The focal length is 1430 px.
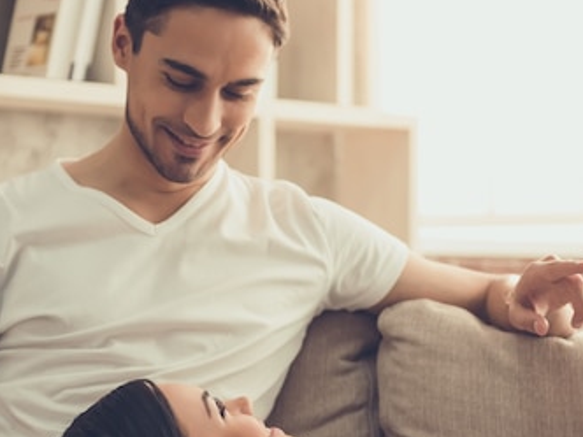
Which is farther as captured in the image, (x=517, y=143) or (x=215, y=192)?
(x=517, y=143)

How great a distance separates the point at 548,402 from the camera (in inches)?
78.4

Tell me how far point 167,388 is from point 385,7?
2911mm

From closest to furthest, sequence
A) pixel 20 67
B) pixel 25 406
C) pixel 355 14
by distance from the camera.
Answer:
pixel 25 406 → pixel 20 67 → pixel 355 14

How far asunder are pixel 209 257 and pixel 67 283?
21cm

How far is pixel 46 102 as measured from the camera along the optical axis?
293 cm

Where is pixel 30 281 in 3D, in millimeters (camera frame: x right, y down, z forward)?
(-360, 87, 1974)

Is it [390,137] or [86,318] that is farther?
[390,137]

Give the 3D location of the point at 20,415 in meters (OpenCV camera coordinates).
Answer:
(-0.36, 0.26, 1.91)

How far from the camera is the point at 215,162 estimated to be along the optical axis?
210 centimetres

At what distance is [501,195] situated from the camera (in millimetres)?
4317

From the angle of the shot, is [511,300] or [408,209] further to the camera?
[408,209]

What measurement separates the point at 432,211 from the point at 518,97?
454mm

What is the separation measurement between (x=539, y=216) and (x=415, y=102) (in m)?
0.57

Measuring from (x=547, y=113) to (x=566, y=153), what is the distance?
14 centimetres

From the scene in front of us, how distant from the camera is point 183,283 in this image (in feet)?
6.62

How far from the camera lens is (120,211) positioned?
2032mm

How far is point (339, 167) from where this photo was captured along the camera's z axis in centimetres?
361

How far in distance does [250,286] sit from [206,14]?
39cm

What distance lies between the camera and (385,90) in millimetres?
4465

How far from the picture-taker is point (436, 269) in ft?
7.22

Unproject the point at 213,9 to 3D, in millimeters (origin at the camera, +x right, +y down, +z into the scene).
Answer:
(-108, -289, 1988)

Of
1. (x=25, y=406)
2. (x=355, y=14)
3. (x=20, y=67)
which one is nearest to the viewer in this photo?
(x=25, y=406)
